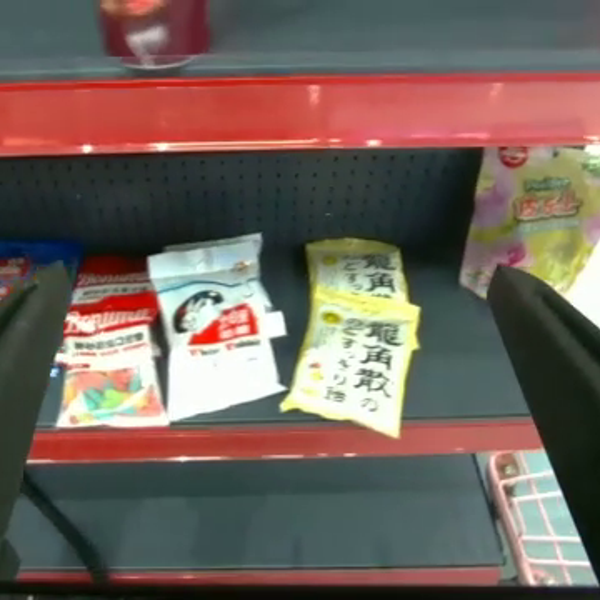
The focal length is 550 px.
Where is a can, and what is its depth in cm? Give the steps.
Position in the image: (157, 32)
Endpoints: (104, 35), (209, 35)
Size in pixels = 209 - 104 = 105 px
True size ~ 6.0 cm
Depth = focal length * true size / size in pixels = 550 * 6.0 / 105 = 31.4 cm
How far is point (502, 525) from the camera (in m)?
0.93
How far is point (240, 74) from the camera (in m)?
0.31
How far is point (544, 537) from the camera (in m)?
0.98
